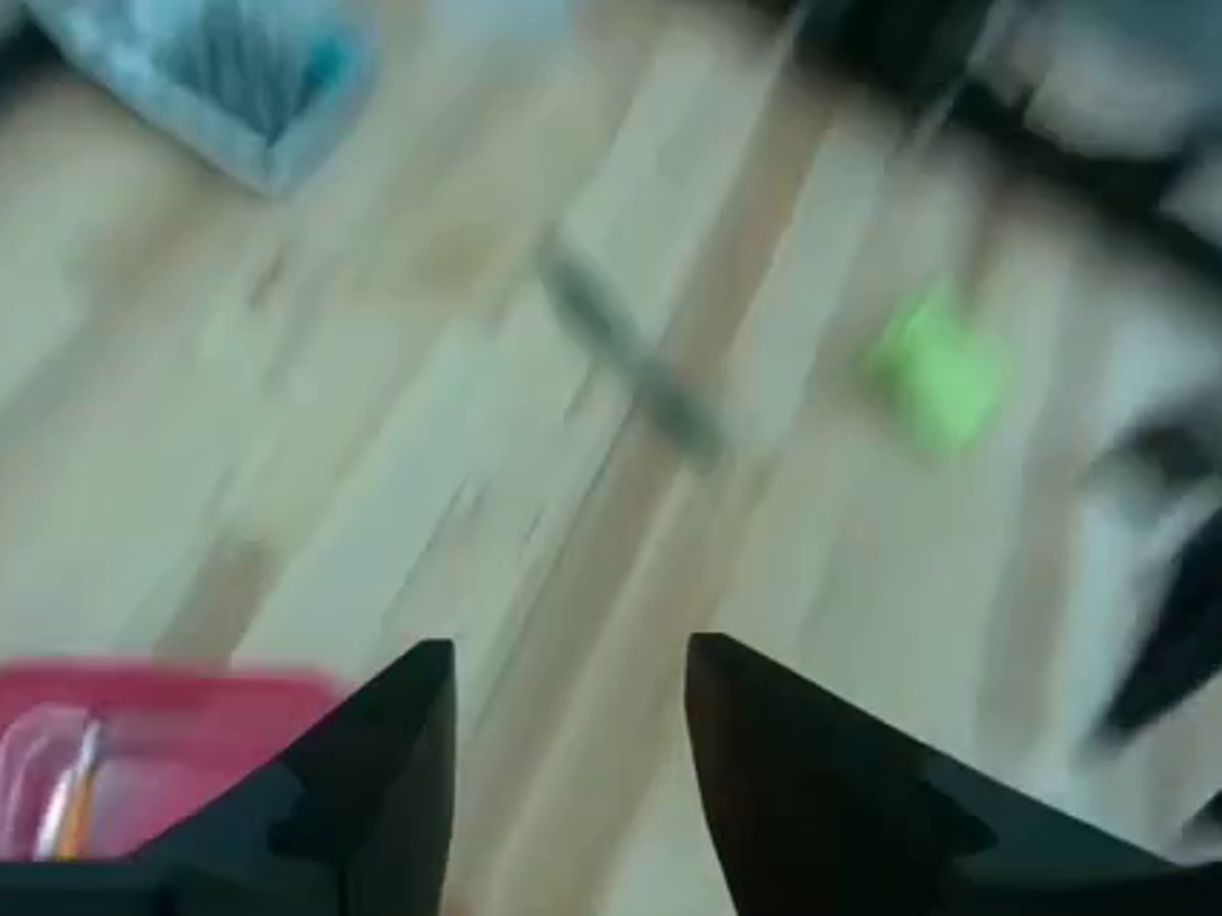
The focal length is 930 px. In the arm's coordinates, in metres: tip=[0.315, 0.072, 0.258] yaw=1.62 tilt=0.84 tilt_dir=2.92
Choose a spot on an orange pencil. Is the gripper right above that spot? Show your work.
Orange pencil: pixel (72, 794)
Where the gripper would land: (304, 870)
Offset right in the image ~ -0.083 m
Offset up in the image ~ 0.023 m
Image right, in the arm's axes = (cos(yaw), sin(yaw)) = (cos(1.62), sin(1.62)) = (-0.049, 0.999)
Image up, in the arm's axes = (-sin(yaw), cos(yaw)) = (-0.999, -0.049)
Move = offset right * image right + offset up * image up = -0.083 * (-0.049, 0.999) + 0.023 * (-0.999, -0.049) = (-0.019, -0.084) m
New position = tip + move = (0.315, 0.072) + (-0.019, -0.084) = (0.296, -0.012) m
Distance to move = sqrt((-0.019)**2 + (-0.084)**2) = 0.086 m
Lined up (within 0.02 m)? 0.086 >= 0.02, so no
